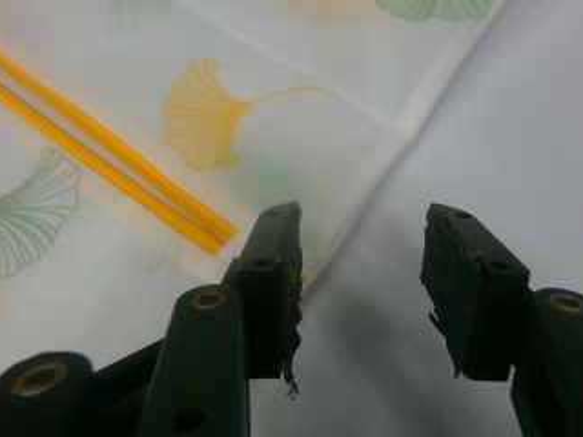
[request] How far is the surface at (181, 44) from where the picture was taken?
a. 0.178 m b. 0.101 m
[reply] a
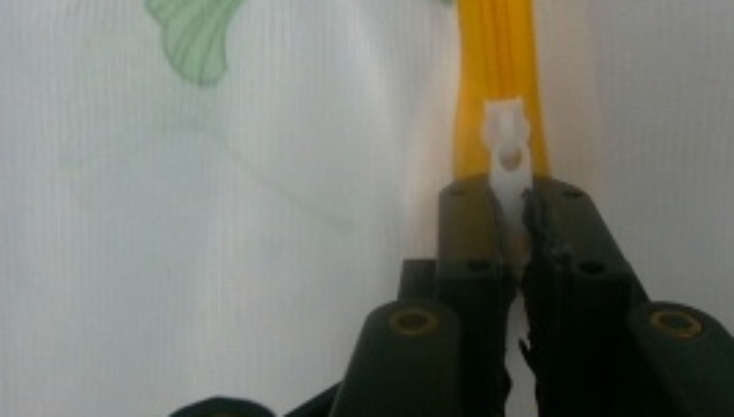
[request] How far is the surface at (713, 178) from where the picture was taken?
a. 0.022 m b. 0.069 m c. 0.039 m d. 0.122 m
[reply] d
